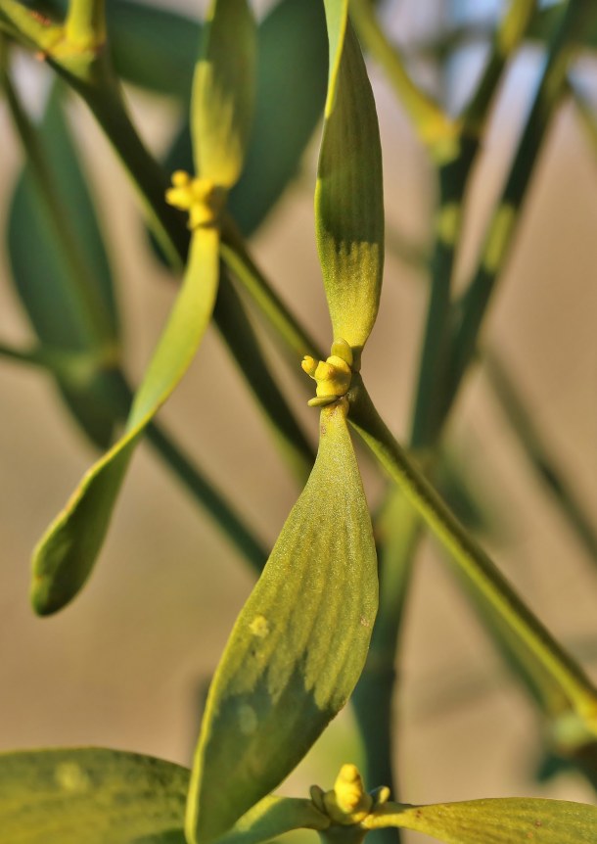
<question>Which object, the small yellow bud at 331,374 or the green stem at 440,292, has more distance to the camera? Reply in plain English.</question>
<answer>The more distant is the green stem.</answer>
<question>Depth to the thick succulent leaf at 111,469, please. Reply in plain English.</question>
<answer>Approximately 14.0 cm.</answer>
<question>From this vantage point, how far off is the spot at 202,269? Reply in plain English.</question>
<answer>Around 15.4 cm.</answer>
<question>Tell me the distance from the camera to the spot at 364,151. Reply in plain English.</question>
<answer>Its depth is about 12.9 cm.</answer>
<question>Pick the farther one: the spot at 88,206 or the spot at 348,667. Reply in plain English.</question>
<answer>The spot at 88,206 is deeper.</answer>
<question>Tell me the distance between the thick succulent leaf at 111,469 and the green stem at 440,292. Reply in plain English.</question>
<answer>Straight line: 6.5 cm.</answer>
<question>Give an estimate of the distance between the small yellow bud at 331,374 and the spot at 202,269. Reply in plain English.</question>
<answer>It's about 2.9 cm.</answer>
